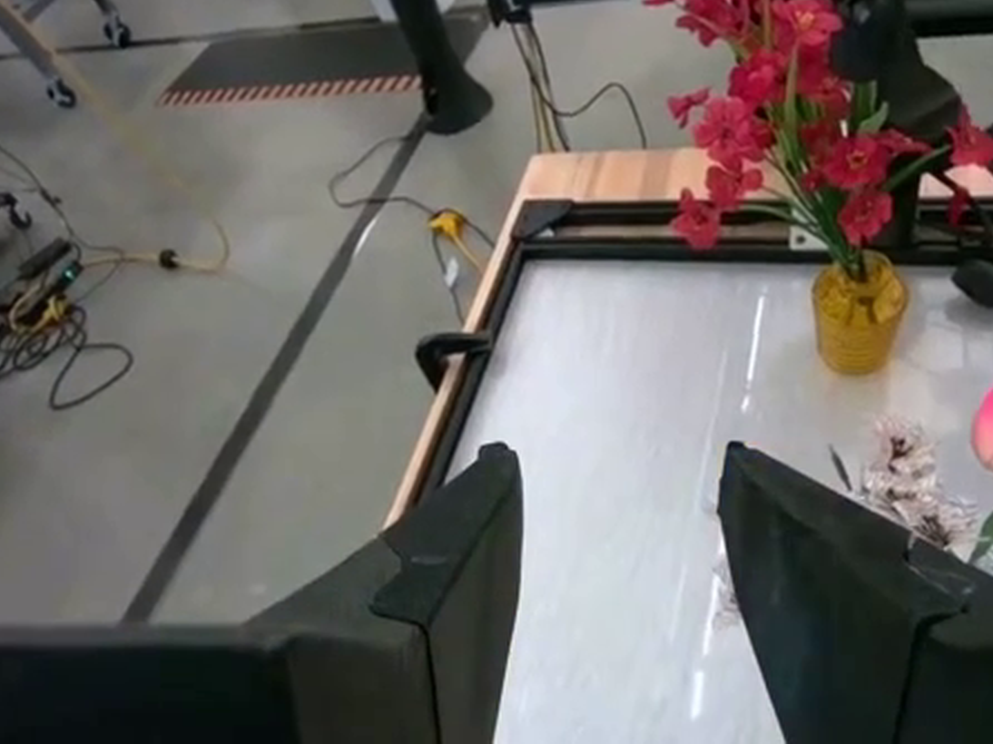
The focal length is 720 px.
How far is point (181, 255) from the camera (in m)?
2.531
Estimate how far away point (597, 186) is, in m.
0.835
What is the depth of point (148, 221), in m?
2.722
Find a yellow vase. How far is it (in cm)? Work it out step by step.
Pixel: (860, 308)
Opposite edges: (815, 312), (902, 312)
Span in pixels = 902 - 815 = 87 px
Real span ~ 6.4 cm
Depth = focal length * real span / span in pixels = 720 * 6.4 / 87 = 53.0 cm
